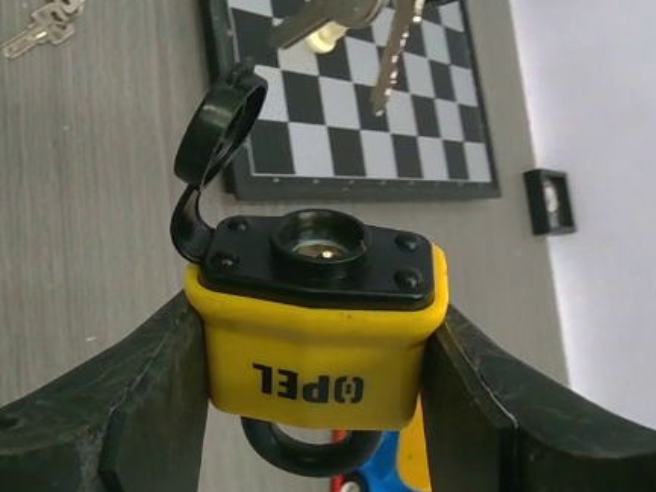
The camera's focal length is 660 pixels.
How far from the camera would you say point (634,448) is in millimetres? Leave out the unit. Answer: 64
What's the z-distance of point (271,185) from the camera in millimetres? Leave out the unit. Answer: 402
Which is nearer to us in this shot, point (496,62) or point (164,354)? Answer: point (164,354)
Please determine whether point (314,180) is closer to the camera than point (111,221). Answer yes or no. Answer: No.
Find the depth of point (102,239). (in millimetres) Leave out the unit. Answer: 338
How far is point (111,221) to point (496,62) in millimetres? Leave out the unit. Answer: 499
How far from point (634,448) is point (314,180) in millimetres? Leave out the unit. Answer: 373
